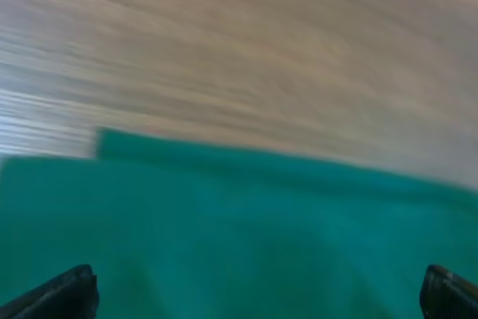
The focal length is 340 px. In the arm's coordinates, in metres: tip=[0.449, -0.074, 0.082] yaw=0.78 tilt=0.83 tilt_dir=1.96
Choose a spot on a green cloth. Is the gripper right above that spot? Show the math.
Green cloth: pixel (253, 249)
Going straight down, the gripper lands at: (190, 272)
Gap right in the image ≈ 0.035 m
Gap up in the image ≈ 0.013 m
Image right, in the arm's axes = (cos(yaw), sin(yaw)) = (cos(0.78), sin(0.78)) = (0.711, 0.703)
Image up, in the arm's axes = (-sin(yaw), cos(yaw)) = (-0.703, 0.711)
Move = gap right * image right + gap up * image up = 0.035 * (0.711, 0.703) + 0.013 * (-0.703, 0.711) = (0.016, 0.034) m
Target = tip + move = (0.449, -0.074) + (0.016, 0.034) = (0.465, -0.040) m
Length of the move = sqrt(0.016^2 + 0.034^2) = 0.038 m
Lined up (within 0.02 m)? 0.038 >= 0.02, so no
